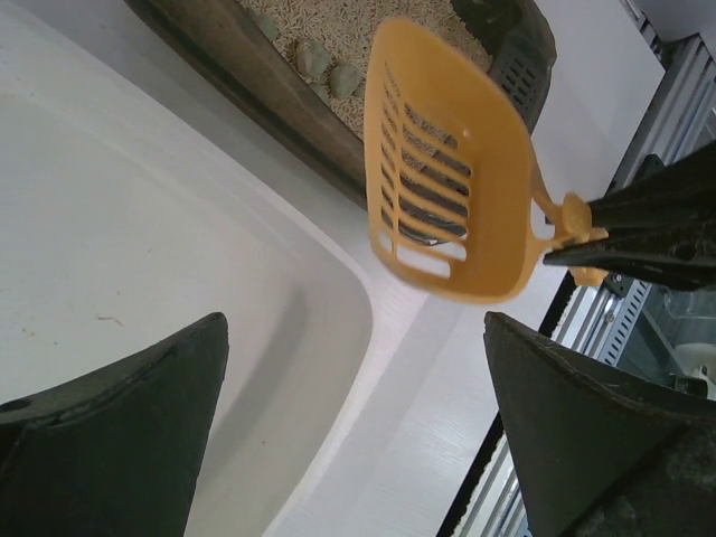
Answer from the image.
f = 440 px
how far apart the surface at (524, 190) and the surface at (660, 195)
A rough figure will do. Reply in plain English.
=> Going straight from the surface at (524, 190) to the surface at (660, 195) covers 62 millimetres.
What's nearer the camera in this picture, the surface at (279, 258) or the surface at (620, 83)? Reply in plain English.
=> Depth-wise, of the surface at (279, 258) and the surface at (620, 83), the nearer is the surface at (279, 258).
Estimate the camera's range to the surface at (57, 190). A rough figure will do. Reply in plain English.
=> The surface at (57, 190) has a depth from the camera of 306 millimetres.
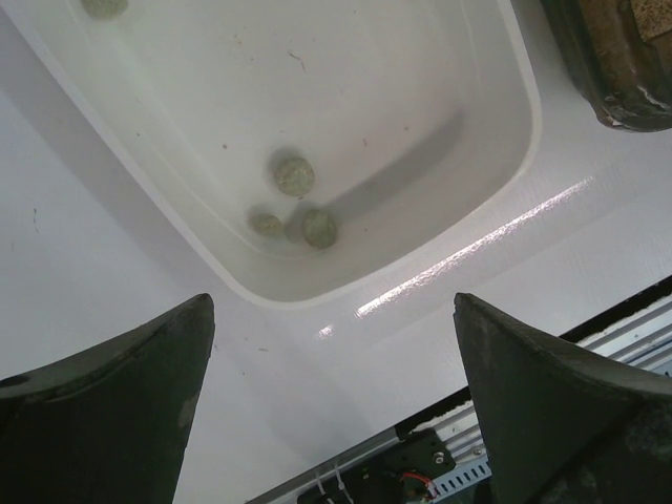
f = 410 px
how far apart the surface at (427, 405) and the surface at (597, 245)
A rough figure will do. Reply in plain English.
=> Going straight from the surface at (427, 405) to the surface at (597, 245) covers 258 millimetres.
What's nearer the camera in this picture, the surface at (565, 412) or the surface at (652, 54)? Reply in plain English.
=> Depth-wise, of the surface at (565, 412) and the surface at (652, 54), the nearer is the surface at (565, 412).
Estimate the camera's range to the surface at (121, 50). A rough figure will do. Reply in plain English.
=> The surface at (121, 50) has a depth from the camera of 321 millimetres.
